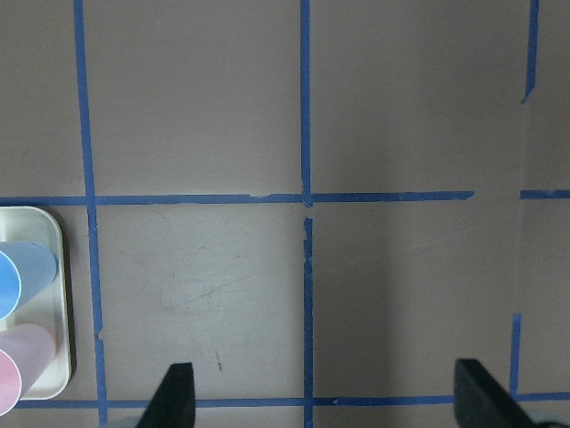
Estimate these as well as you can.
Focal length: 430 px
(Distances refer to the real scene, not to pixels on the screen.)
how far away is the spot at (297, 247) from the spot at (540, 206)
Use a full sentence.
The estimated distance from the spot at (297, 247) to the spot at (540, 206) is 10.7 in.
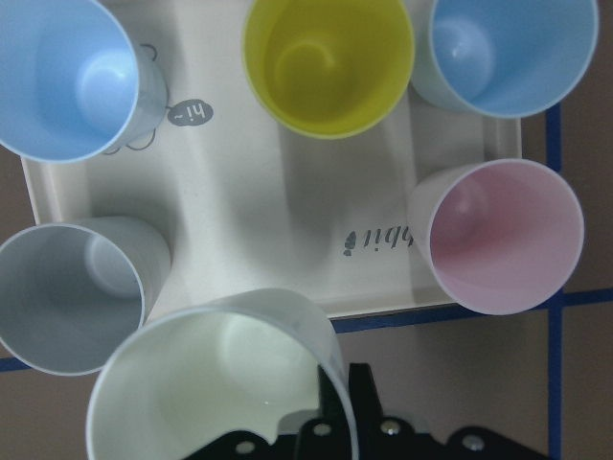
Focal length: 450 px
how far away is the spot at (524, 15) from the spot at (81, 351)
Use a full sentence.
The estimated distance from the spot at (524, 15) to the spot at (81, 351) is 11.3 in.
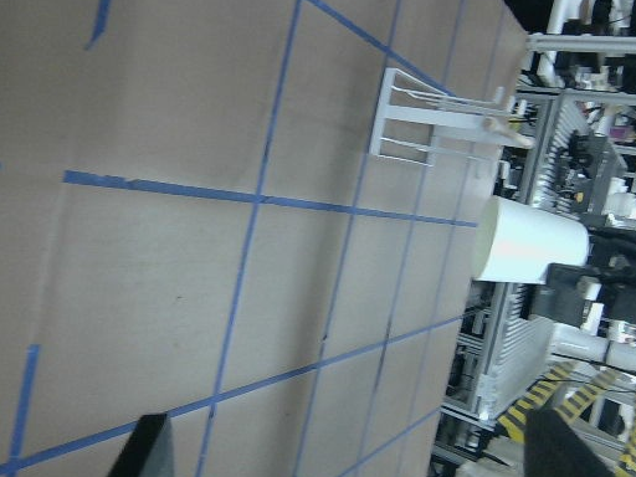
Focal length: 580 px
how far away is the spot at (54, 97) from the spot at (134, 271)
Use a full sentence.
The estimated distance from the spot at (54, 97) to the spot at (134, 271) is 6.9 in.
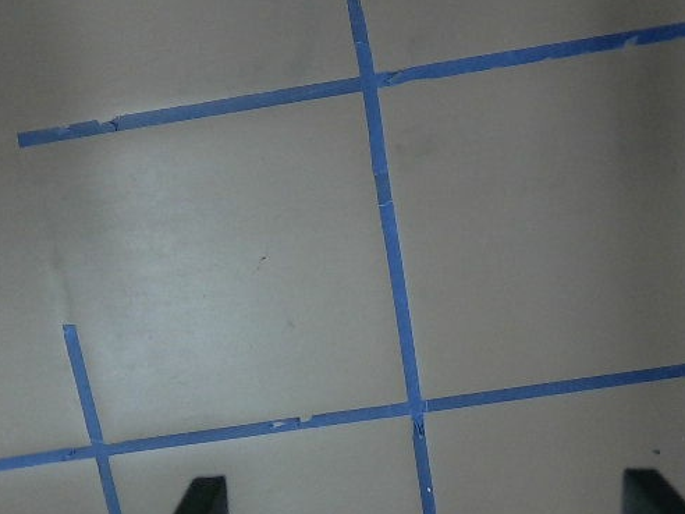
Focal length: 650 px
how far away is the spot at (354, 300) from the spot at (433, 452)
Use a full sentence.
The estimated distance from the spot at (354, 300) to the spot at (433, 452) is 5.3 in.
